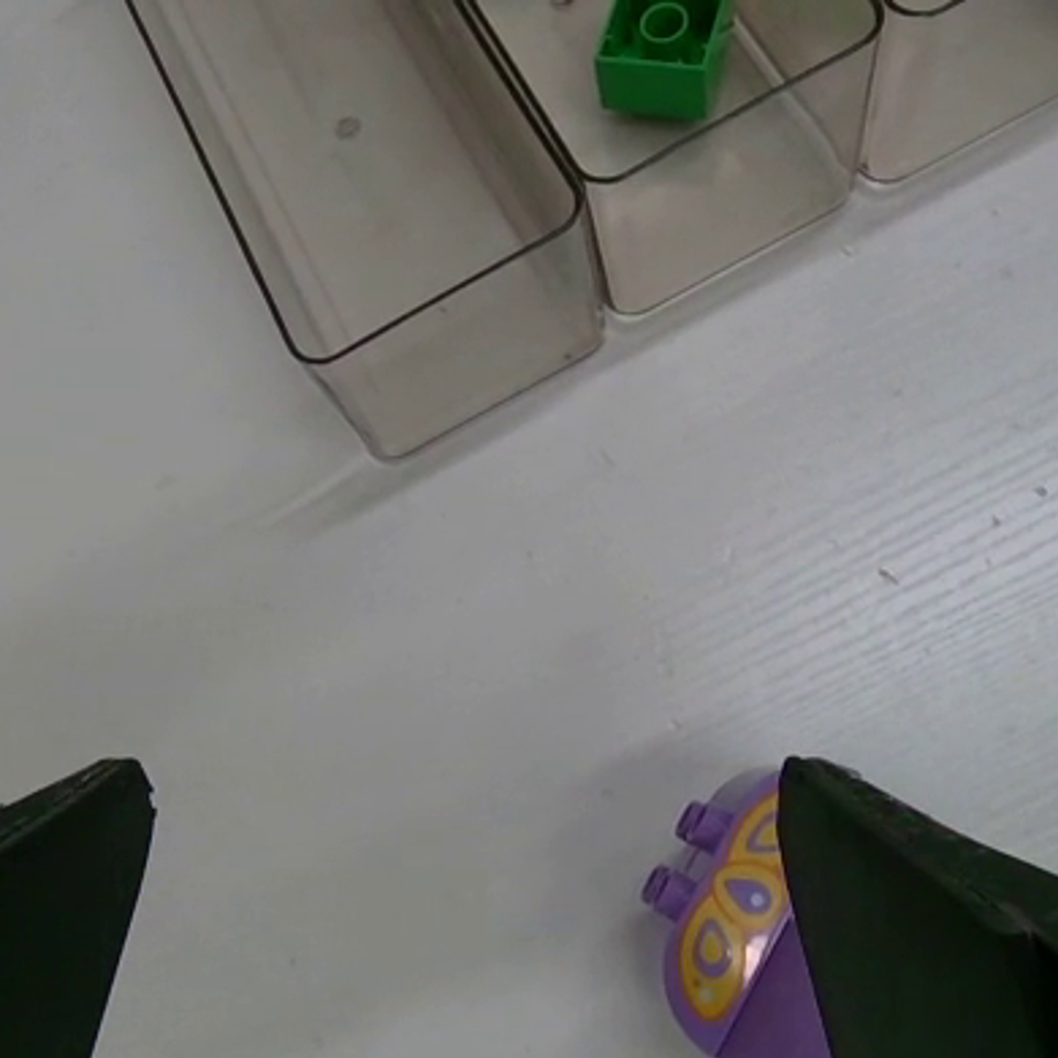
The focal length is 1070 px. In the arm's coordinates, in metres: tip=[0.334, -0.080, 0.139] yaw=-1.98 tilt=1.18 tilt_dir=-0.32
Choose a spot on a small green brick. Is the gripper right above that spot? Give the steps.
Small green brick: at (665, 47)
Going straight down, the gripper lands at: (584, 866)
Gap right in the picture ≈ 0.035 m
Gap up in the picture ≈ 0.218 m
Picture right, in the arm's axes = (cos(yaw), sin(yaw)) = (cos(-1.98), sin(-1.98)) = (-0.398, -0.917)
Picture up, in the arm's axes = (-sin(yaw), cos(yaw)) = (0.917, -0.398)
Move = gap right × picture right + gap up × picture up = 0.035 × (-0.398, -0.917) + 0.218 × (0.917, -0.398) = (0.186, -0.119) m
New position = tip + move = (0.334, -0.080) + (0.186, -0.119) = (0.520, -0.199) m
Length of the move = √(0.186² + (-0.119)²) = 0.221 m
Lined up (within 0.02 m)? 0.221 ≥ 0.02, so no
